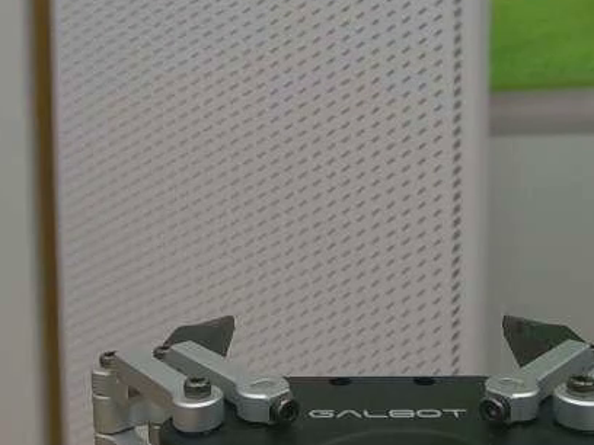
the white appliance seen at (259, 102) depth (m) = 0.665
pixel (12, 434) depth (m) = 0.891
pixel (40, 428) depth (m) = 0.869
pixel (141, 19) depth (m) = 0.709
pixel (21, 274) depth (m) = 0.856
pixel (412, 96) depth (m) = 0.604
